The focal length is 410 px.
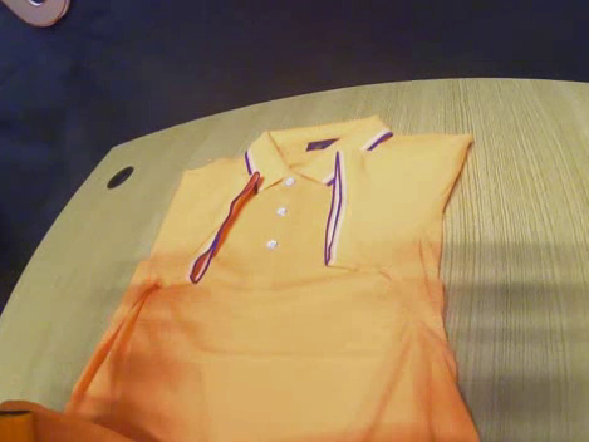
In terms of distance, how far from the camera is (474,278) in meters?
0.264

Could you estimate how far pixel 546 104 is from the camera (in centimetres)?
40.6

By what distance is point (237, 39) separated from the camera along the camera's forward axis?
52.7cm

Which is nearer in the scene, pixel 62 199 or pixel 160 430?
pixel 160 430

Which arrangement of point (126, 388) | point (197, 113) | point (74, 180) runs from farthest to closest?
point (74, 180)
point (197, 113)
point (126, 388)

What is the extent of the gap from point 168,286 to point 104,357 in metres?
0.096

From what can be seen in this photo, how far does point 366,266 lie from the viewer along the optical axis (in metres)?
0.299

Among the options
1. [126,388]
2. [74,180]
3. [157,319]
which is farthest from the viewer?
[74,180]

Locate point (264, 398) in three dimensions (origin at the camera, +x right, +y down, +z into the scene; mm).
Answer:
(-24, 133, 247)

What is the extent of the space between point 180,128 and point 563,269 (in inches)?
24.54

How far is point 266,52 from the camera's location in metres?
0.540

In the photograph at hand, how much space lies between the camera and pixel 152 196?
1.700 ft

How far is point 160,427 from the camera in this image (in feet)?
0.842

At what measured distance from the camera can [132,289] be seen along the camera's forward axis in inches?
14.89

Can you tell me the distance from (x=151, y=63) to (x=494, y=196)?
55.7 cm

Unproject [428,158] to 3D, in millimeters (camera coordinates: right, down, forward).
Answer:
(124, -72, 371)

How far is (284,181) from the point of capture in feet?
1.361

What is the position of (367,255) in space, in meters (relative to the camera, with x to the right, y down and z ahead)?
(0.056, 0.030, 0.307)

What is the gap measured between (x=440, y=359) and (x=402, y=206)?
156 millimetres

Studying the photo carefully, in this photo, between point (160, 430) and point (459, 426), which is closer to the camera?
point (459, 426)

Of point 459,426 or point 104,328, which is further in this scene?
point 104,328

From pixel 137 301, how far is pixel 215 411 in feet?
0.517

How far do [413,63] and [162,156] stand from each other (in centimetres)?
39.1
